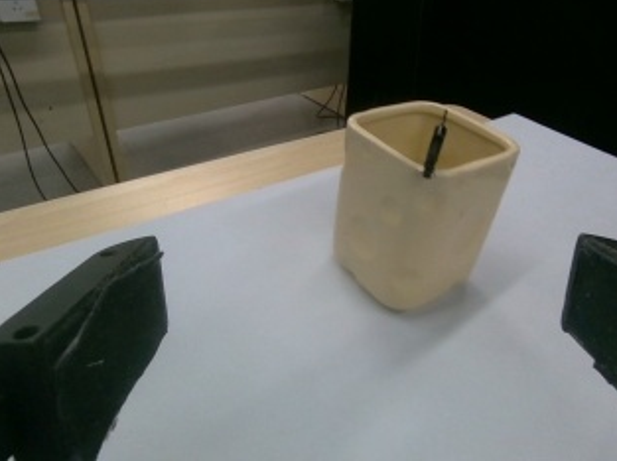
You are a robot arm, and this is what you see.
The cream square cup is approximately 9.7 centimeters in width.
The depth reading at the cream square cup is 22.9 centimeters.
